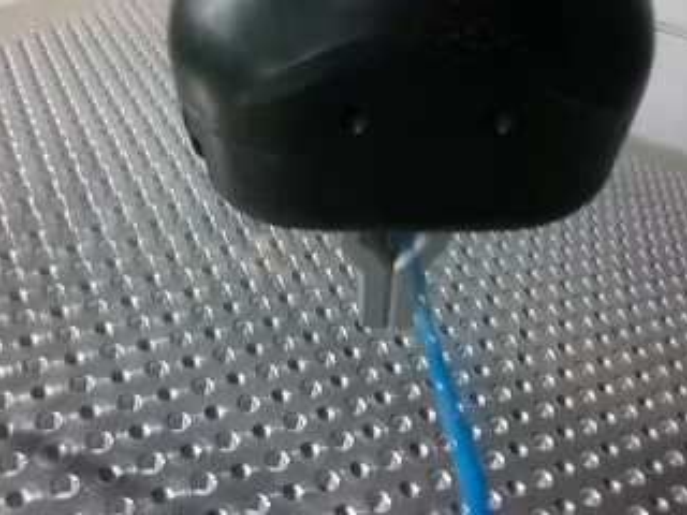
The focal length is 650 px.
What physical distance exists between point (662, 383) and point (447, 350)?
0.115 m

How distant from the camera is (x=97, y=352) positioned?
264mm

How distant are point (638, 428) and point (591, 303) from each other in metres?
0.091

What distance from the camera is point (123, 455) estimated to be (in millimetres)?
229

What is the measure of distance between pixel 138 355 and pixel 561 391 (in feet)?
0.639

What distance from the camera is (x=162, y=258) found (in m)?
0.322

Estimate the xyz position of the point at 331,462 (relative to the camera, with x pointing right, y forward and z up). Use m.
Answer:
(-0.005, 0.248, -0.078)

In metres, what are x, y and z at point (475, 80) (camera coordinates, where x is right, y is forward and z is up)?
(0.016, 0.078, 0.021)

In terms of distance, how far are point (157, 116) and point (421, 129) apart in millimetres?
390

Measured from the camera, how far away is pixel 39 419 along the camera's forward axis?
0.234 m

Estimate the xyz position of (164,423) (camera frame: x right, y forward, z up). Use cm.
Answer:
(-6.8, 24.5, -6.3)

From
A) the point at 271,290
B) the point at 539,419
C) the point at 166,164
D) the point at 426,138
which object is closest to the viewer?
the point at 426,138

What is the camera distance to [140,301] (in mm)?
294

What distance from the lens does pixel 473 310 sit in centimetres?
34.7

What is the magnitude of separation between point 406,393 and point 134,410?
117 millimetres

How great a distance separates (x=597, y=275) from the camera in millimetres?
405

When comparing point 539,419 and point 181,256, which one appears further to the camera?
point 181,256

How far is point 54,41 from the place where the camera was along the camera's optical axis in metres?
0.500

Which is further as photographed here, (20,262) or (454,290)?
(454,290)

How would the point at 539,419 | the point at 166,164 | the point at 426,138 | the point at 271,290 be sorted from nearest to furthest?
1. the point at 426,138
2. the point at 539,419
3. the point at 271,290
4. the point at 166,164

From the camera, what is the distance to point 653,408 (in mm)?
316

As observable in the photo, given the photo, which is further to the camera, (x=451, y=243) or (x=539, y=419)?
(x=451, y=243)

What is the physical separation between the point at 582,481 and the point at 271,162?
23.7 centimetres
